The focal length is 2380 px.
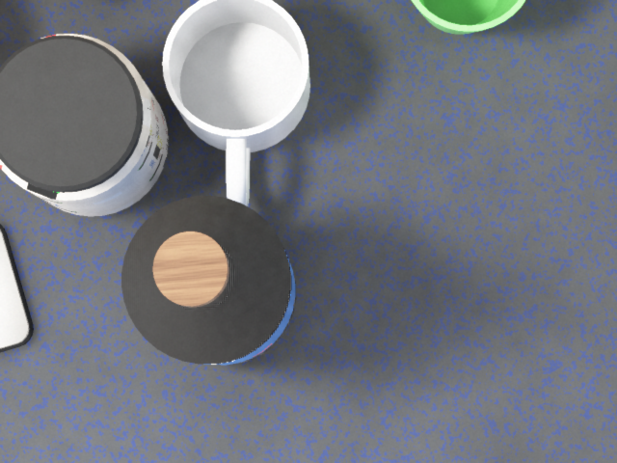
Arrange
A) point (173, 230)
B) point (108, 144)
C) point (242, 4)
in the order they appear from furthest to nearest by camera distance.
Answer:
point (242, 4) → point (108, 144) → point (173, 230)

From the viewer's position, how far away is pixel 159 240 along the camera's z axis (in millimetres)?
1039

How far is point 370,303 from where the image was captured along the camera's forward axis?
125.4 cm

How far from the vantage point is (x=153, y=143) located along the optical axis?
1168 millimetres

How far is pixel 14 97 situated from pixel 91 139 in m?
0.04

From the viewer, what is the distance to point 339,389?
4.106ft

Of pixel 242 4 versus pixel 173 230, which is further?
pixel 242 4

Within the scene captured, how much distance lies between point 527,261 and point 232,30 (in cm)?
19.8

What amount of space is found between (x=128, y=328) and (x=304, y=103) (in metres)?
0.15

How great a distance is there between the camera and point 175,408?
1252mm

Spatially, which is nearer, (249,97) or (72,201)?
(72,201)

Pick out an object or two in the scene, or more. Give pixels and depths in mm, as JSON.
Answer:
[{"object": "bottle", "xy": [208, 282], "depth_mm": 954}]

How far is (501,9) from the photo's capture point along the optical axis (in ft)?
4.01

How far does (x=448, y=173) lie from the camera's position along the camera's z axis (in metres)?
1.26

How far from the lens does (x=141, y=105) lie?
3.675ft

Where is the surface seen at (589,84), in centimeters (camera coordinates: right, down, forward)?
(14.9, -7.8, 126.0)

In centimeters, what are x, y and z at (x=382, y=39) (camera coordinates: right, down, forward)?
(3.9, -10.2, 126.2)

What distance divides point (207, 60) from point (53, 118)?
16.1cm
